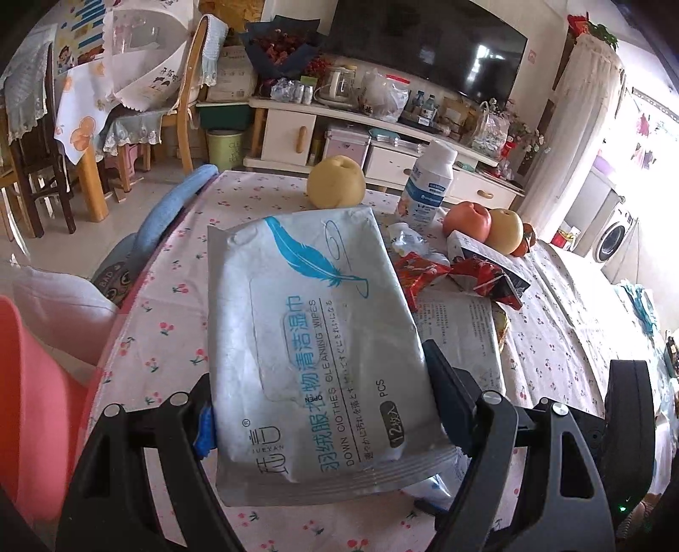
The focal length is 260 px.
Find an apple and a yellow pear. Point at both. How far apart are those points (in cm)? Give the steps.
Apple: pixel (467, 221), depth: about 33.8 cm
Yellow pear: pixel (335, 187), depth: about 31.3 cm
Gap across the image: about 19.4 cm
Depth gap = 33.8 - 31.3 = 2.5 cm
Straight-line distance = sqrt(gap across the image^2 + depth gap^2) = sqrt(19.4^2 + 2.5^2) = 19.6 cm
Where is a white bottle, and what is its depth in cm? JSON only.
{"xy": [429, 187], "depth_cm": 31.2}
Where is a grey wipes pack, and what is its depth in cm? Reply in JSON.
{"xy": [309, 330], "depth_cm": 10.0}
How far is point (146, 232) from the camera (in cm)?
24.3
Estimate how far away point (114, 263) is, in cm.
42.3
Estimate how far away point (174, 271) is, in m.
0.22
